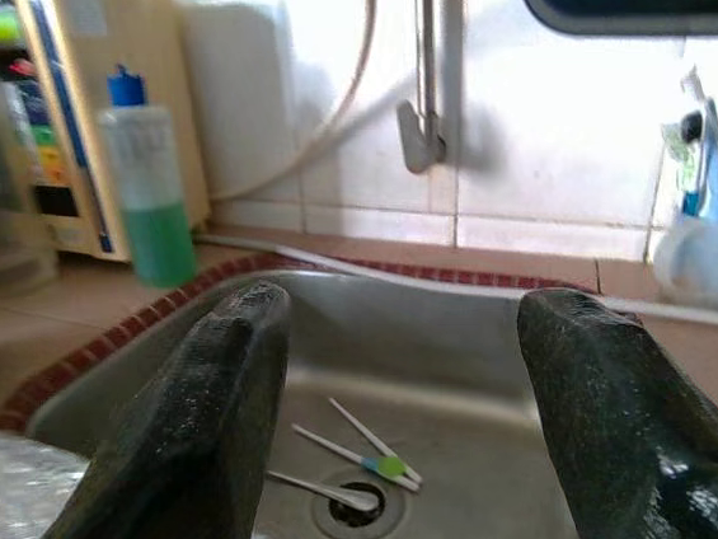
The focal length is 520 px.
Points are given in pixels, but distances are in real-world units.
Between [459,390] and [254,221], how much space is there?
0.337 metres

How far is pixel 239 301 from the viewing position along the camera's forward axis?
0.088 m

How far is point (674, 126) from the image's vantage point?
37.4 cm

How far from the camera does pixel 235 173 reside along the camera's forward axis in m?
0.657

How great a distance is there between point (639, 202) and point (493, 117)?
0.163 meters

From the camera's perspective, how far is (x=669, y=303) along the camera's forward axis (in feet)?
1.375

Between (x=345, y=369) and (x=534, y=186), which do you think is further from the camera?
(x=345, y=369)

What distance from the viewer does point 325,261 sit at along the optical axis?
0.557m

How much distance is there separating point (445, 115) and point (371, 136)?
0.284 feet

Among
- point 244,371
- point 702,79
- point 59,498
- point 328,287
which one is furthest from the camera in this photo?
point 328,287

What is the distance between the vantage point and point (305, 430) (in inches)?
21.39

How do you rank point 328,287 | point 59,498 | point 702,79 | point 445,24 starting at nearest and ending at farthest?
point 59,498 < point 702,79 < point 445,24 < point 328,287

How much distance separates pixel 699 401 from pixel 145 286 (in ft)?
1.735

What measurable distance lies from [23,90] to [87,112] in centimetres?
7.5

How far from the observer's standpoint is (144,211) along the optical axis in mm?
483

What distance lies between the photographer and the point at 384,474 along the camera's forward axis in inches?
18.89

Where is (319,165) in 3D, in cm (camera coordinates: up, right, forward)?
(12.3, -4.6, 60.7)

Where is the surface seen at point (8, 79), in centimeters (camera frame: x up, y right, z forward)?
(18.1, -33.3, 48.6)

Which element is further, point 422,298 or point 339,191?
point 339,191

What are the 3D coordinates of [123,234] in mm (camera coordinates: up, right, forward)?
(35, -238, 518)

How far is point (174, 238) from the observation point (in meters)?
0.505

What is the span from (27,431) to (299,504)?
230mm

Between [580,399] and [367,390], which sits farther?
[367,390]
